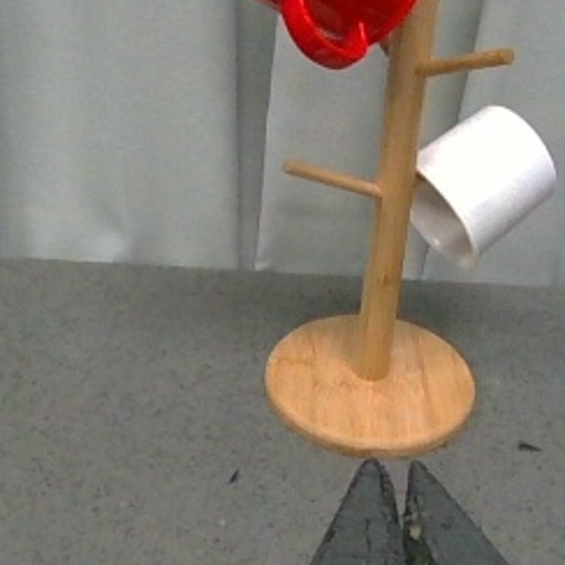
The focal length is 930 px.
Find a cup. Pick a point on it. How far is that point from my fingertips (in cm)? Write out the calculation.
Where the fingertips would meet: pixel (389, 493), depth ≈ 10.2 cm
Cup: pixel (489, 172), depth ≈ 49.7 cm
Ahead = object depth − fingertip depth = 49.7 − 10.2 = 39.5 cm
Right of the fingertips ≈ 9.4 cm
Down from the fingertips ≈ -10.0 cm
Distance = √(ahead² + right² + down²) = √(39.5² + 9.4² + (-10.0)²) = 41.8 cm
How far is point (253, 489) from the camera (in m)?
0.501
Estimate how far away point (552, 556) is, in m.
0.477
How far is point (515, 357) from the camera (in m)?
0.622
